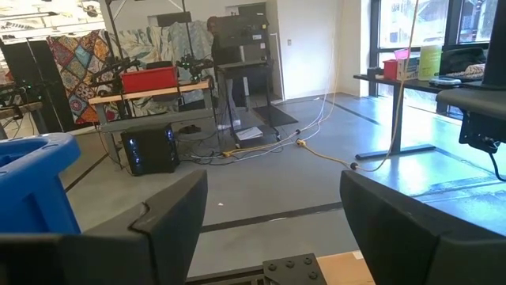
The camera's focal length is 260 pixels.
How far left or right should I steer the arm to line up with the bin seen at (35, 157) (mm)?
151 left

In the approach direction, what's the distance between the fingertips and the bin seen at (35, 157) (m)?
0.054

